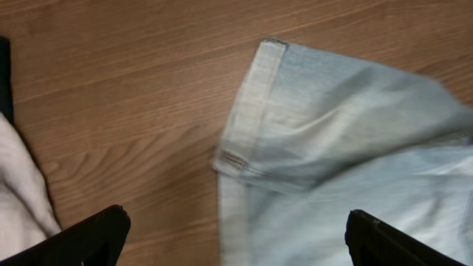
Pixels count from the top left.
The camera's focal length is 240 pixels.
Query: Taking the gripper as zero, is the denim seen at (337, 145)'s sideways error toward the camera's right or left?
Result: Right.
Query: Swiping the denim seen at (337, 145) away from the gripper: left or right, from the camera's view?
Result: Right.
